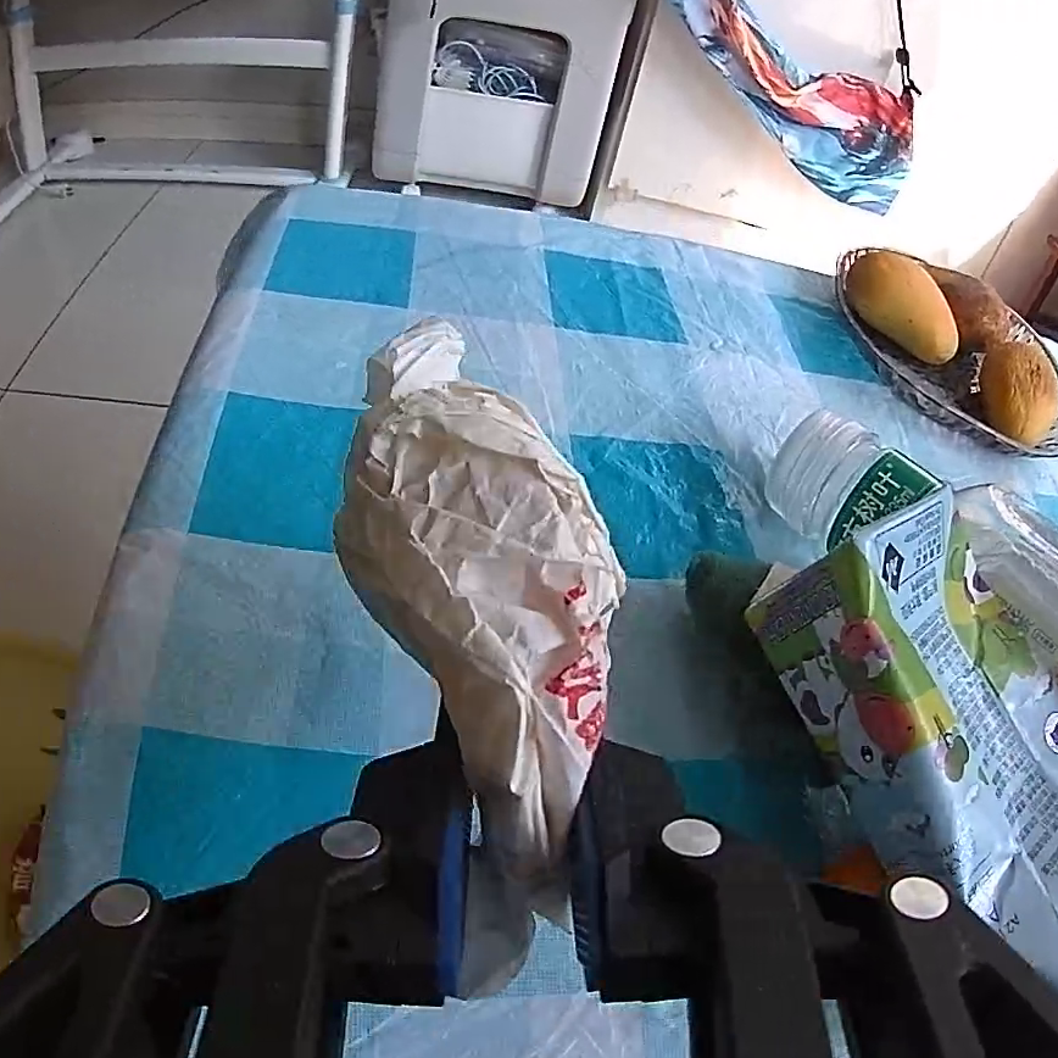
<question>Does the white plastic bag at (471,540) measure wider than 0.6 inches across?</question>
<answer>Yes.</answer>
<question>I'd like the distance from the camera to the white plastic bag at (471,540). I need it in inches. A rough figure will do.</question>
<answer>4 inches.</answer>
